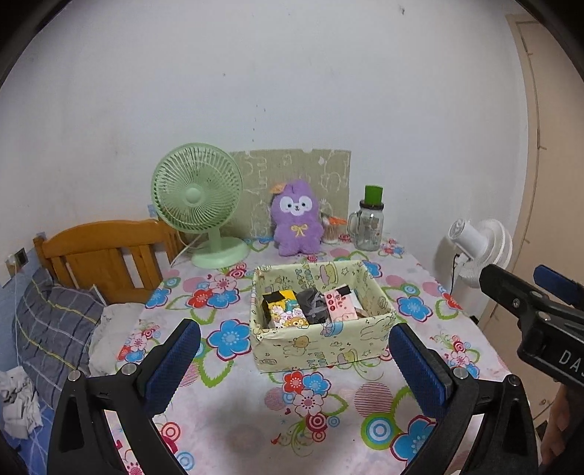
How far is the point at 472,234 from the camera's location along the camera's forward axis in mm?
626

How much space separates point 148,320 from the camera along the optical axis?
0.38 m

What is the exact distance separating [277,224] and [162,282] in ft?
1.15

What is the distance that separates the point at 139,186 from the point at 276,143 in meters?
0.48

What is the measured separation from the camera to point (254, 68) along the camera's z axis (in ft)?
1.76

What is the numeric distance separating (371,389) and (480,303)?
54.73 inches

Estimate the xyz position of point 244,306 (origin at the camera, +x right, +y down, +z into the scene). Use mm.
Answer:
(-95, 138, 433)

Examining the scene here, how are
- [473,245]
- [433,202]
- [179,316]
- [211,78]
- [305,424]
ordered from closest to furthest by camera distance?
[305,424]
[179,316]
[211,78]
[473,245]
[433,202]

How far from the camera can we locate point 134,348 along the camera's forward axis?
0.31m

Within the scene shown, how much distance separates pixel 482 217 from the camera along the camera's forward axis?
0.80m

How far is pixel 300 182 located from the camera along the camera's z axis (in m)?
0.68

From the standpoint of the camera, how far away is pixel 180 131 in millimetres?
589

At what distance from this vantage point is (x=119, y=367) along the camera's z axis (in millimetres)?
260

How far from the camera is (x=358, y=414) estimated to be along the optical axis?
0.22 m

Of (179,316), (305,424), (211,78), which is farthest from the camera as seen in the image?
(211,78)

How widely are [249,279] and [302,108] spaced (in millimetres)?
511

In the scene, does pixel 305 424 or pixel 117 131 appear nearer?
pixel 305 424

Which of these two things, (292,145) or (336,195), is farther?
(336,195)

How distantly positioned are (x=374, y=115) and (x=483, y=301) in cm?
134.5

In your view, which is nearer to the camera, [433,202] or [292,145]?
[292,145]

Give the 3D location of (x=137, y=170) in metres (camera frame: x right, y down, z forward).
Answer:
(-0.517, -0.237, 0.611)

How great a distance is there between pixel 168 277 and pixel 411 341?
591 mm

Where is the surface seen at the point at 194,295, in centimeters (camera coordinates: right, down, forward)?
(-22.0, 12.8, 46.5)
